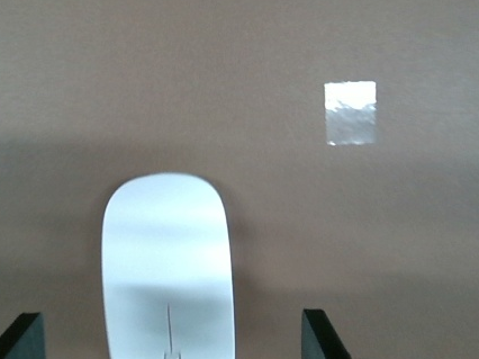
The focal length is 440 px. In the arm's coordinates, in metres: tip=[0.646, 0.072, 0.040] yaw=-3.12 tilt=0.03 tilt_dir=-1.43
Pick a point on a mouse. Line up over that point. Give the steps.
Mouse: at (169, 290)
Going straight down, the gripper lands at: (181, 281)
Offset right in the picture ≈ -0.006 m
Offset up in the picture ≈ -0.005 m
Picture right, in the arm's axes = (cos(yaw), sin(yaw)) = (cos(-3.12), sin(-3.12)) = (-1.000, -0.022)
Picture up, in the arm's axes = (-sin(yaw), cos(yaw)) = (0.022, -1.000)
Move = offset right * picture right + offset up * picture up = -0.006 * (-1.000, -0.022) + (-0.005) * (0.022, -1.000) = (0.006, 0.005) m
New position = tip + move = (0.646, 0.072) + (0.006, 0.005) = (0.652, 0.077) m
Length of the move = sqrt(0.006^2 + 0.005^2) = 0.008 m
Lined up to begin with (within 0.02 m)? 0.008 < 0.02, so yes
